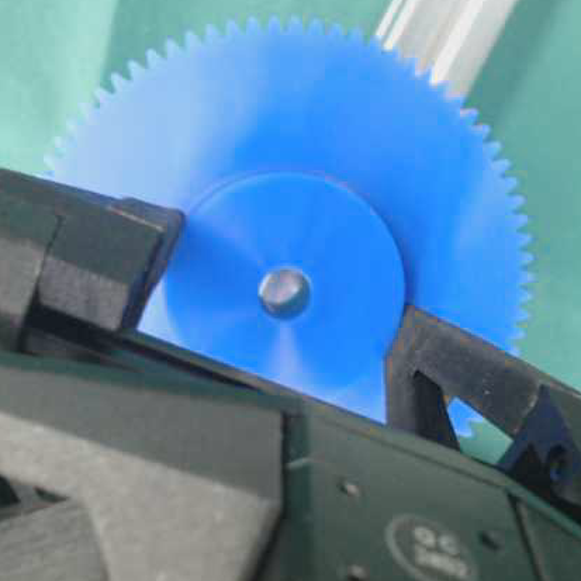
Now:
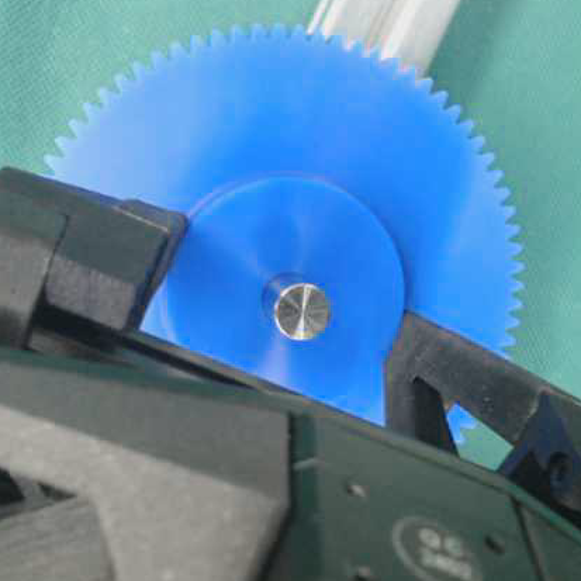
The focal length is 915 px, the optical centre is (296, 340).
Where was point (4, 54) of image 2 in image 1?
[114, 58]
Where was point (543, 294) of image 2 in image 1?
[564, 271]
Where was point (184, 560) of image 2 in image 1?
moved
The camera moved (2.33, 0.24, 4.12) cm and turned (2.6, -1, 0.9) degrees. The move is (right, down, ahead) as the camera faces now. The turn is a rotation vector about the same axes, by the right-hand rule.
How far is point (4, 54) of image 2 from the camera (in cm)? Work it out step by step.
Same point in image 1: (114, 58)
Lens distortion: small
Corrected for the turn = (114, 58) rotated by (-2.6, 1, -0.9) degrees = (129, 106)
Disparity in x = 129 − 4 = 125 px
Pixels from centre = 129 − 296 = -167 px
Depth = (focal length × move right − pixels from centre × move ahead) / disparity = (915 × 2.33 − (-167) × 4.12) / 125 = (2131.95 − (-688.04)) / 125 = 2819.99 / 125 = 22.6 cm
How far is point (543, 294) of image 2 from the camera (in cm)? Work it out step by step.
Same point in image 1: (564, 271)
Lens distortion: small
Corrected for the turn = (564, 271) rotated by (-2.6, 1, -0.9) degrees = (580, 308)
Disparity in x = 580 − 543 = 37 px
Pixels from centre = 580 − 296 = 284 px
Depth = (focal length × move right − pixels from centre × move ahead) / disparity = (915 × 2.33 − 284 × 4.12) / 37 = (2131.95 − 1170.08) / 37 = 961.87 / 37 = 26.0 cm
